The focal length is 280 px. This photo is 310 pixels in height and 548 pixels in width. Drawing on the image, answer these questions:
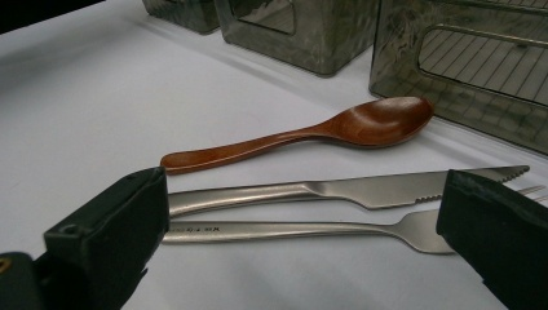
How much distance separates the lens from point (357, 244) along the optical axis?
141 millimetres

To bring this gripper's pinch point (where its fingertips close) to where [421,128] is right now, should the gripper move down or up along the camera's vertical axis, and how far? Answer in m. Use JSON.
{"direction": "up", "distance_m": 0.023}

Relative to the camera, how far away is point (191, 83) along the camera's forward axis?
0.268 metres

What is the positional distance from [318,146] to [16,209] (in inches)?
8.15

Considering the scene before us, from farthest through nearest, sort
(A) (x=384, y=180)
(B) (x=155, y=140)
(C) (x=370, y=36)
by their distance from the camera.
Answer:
1. (C) (x=370, y=36)
2. (B) (x=155, y=140)
3. (A) (x=384, y=180)

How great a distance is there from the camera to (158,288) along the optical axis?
0.138m

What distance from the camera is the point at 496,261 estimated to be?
0.067m

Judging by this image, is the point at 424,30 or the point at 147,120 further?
the point at 147,120

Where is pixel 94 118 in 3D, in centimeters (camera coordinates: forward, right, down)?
(24.9, -15.9, -3.3)

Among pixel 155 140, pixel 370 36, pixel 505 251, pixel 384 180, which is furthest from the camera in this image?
pixel 370 36

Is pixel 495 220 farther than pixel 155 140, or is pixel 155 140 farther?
pixel 155 140

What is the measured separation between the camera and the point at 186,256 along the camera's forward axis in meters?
0.148

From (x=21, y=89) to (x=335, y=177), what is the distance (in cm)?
35.1

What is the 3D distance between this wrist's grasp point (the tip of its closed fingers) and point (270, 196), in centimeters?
5.5

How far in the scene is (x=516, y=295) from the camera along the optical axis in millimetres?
64

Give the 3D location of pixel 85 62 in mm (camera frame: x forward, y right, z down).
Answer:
(332, -223, -110)

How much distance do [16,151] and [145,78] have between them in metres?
0.125

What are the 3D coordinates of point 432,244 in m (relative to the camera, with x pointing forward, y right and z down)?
(0.134, 0.076, 0.043)

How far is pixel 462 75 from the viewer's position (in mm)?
221

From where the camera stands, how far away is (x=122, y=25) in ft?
1.323

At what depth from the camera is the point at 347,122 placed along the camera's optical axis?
0.186 m

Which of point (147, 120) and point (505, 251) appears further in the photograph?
point (147, 120)

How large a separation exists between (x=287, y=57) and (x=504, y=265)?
230 millimetres

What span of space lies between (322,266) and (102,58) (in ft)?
1.134

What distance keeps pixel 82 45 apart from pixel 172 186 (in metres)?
0.313

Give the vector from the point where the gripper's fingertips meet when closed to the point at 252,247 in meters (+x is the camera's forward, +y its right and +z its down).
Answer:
(0.035, -0.020, 0.042)

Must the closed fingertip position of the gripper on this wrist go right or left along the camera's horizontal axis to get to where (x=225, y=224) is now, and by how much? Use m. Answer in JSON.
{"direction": "left", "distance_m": 0.035}
